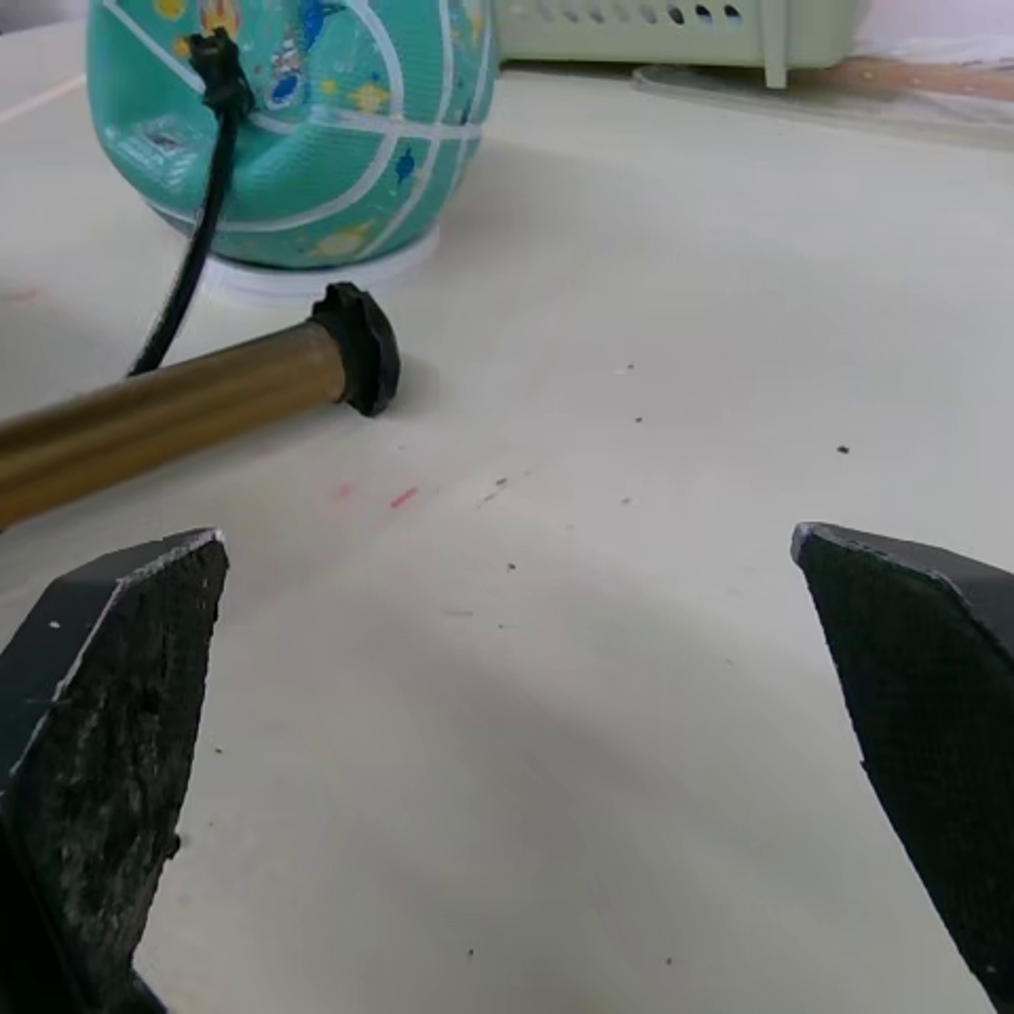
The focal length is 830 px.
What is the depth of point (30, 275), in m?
0.387
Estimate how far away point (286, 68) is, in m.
0.289
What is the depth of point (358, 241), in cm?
32.8
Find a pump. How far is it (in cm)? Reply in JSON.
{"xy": [104, 444], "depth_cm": 23.6}
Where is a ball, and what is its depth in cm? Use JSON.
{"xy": [292, 110], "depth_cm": 28.6}
